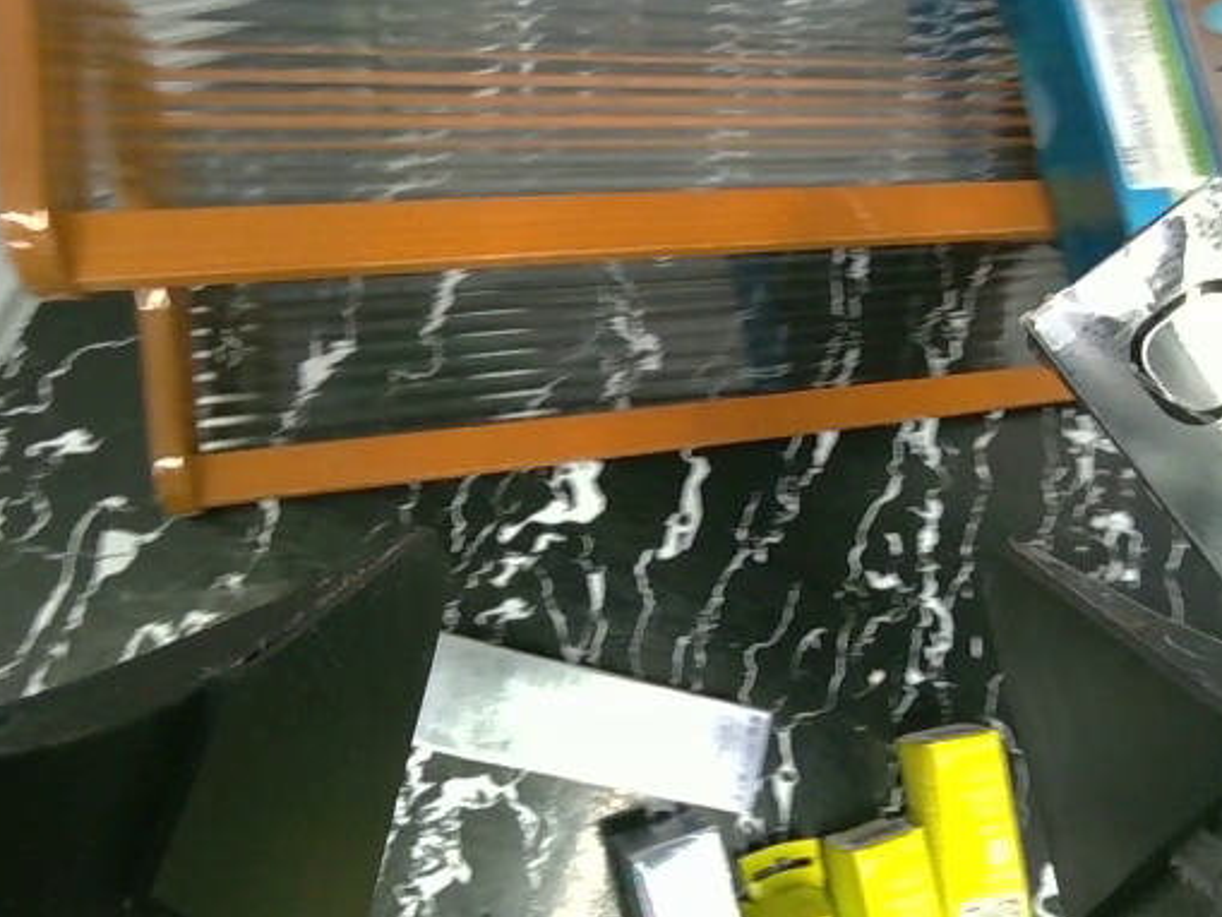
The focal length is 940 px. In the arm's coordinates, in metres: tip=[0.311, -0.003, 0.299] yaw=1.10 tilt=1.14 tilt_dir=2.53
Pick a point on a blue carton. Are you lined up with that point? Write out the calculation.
Blue carton: pixel (1122, 135)
Spot straight below the gripper: (523, 643)
Error right in the image ~ 0.170 m
Error up in the image ~ 0.168 m
Image right, in the arm's axes = (cos(yaw), sin(yaw)) = (cos(1.10), sin(1.10)) = (0.454, 0.891)
Image up, in the arm's axes = (-sin(yaw), cos(yaw)) = (-0.891, 0.454)
Move = error right * image right + error up * image up = 0.170 * (0.454, 0.891) + 0.168 * (-0.891, 0.454) = (-0.073, 0.228) m
New position = tip + move = (0.311, -0.003) + (-0.073, 0.228) = (0.238, 0.225) m
Distance to move = sqrt((-0.073)**2 + 0.228**2) = 0.239 m
Lined up (within 0.02 m)? 0.239 >= 0.02, so no
